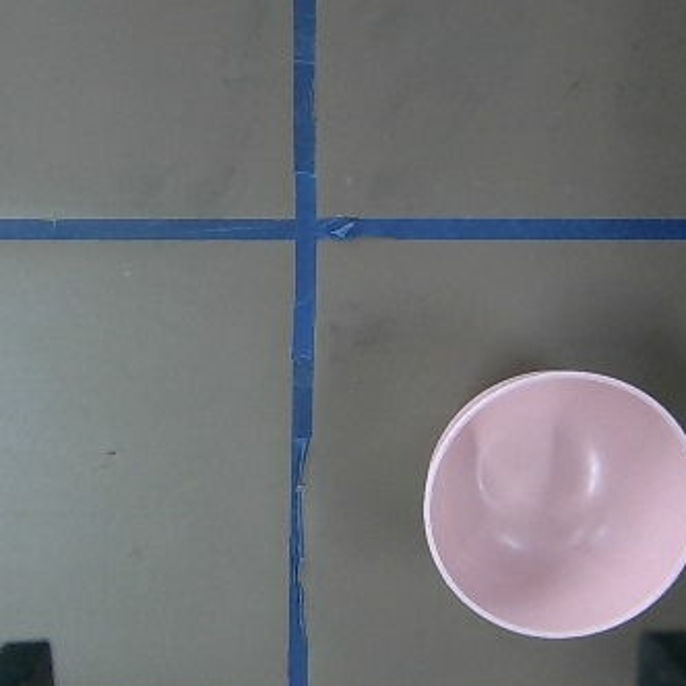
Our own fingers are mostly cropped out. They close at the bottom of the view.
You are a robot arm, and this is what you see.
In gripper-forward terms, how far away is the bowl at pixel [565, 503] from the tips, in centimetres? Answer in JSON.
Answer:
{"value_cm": 30.3}
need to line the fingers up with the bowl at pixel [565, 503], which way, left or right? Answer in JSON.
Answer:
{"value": "right"}
